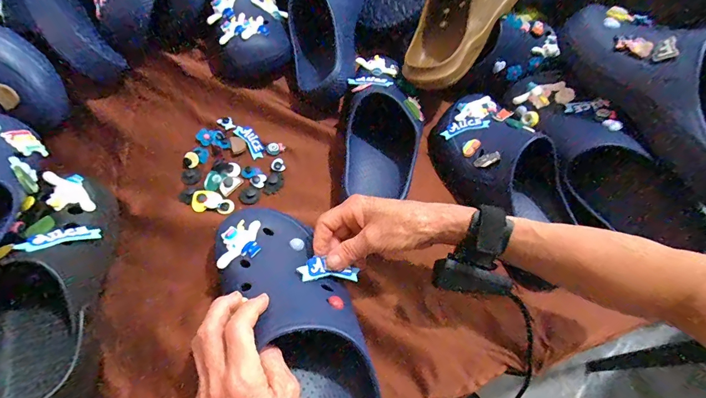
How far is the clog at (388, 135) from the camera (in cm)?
49.0
